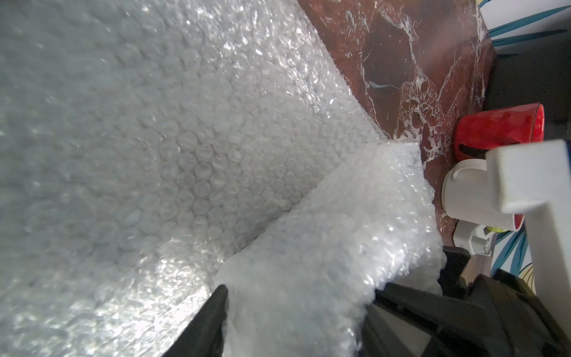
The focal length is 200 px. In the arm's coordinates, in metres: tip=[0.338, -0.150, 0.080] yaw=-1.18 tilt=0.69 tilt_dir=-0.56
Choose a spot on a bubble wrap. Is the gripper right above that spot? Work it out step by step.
Bubble wrap: pixel (181, 113)
Going straight down, the gripper lands at: (239, 246)
Gap right in the picture ≈ -0.035 m
Gap up in the picture ≈ 0.083 m
Picture right, in the arm's axes = (cos(yaw), sin(yaw)) = (cos(-1.18), sin(-1.18)) = (0.381, -0.925)
Picture up, in the arm's axes = (-sin(yaw), cos(yaw)) = (0.925, 0.381)
Move = gap right × picture right + gap up × picture up = -0.035 × (0.381, -0.925) + 0.083 × (0.925, 0.381) = (0.063, 0.064) m
Goal = tip + move = (0.338, -0.150) + (0.063, 0.064) = (0.401, -0.086) m
Length of the move = √(0.063² + 0.064²) = 0.090 m
Lined up (within 0.02 m)? 0.090 ≥ 0.02, so no
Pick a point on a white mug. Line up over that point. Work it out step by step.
White mug: pixel (467, 191)
Going straight down, the gripper lands at: (239, 246)
Gap right in the picture ≈ 0.339 m
Gap up in the picture ≈ 0.012 m
Picture right, in the arm's axes = (cos(yaw), sin(yaw)) = (cos(-1.18), sin(-1.18)) = (0.381, -0.925)
Picture up, in the arm's axes = (-sin(yaw), cos(yaw)) = (0.925, 0.381)
Move = gap right × picture right + gap up × picture up = 0.339 × (0.381, -0.925) + 0.012 × (0.925, 0.381) = (0.140, -0.309) m
Goal = tip + move = (0.338, -0.150) + (0.140, -0.309) = (0.478, -0.459) m
Length of the move = √(0.140² + (-0.309)²) = 0.339 m
Lined up to begin with (within 0.02 m)? 0.339 ≥ 0.02, so no
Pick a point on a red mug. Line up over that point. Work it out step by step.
Red mug: pixel (490, 129)
Going straight down, the gripper lands at: (239, 246)
Gap right in the picture ≈ 0.367 m
Gap up in the picture ≈ 0.096 m
Picture right, in the arm's axes = (cos(yaw), sin(yaw)) = (cos(-1.18), sin(-1.18)) = (0.381, -0.925)
Picture up, in the arm's axes = (-sin(yaw), cos(yaw)) = (0.925, 0.381)
Move = gap right × picture right + gap up × picture up = 0.367 × (0.381, -0.925) + 0.096 × (0.925, 0.381) = (0.229, -0.303) m
Goal = tip + move = (0.338, -0.150) + (0.229, -0.303) = (0.567, -0.453) m
Length of the move = √(0.229² + (-0.303)²) = 0.380 m
Lined up to begin with (within 0.02 m)? 0.380 ≥ 0.02, so no
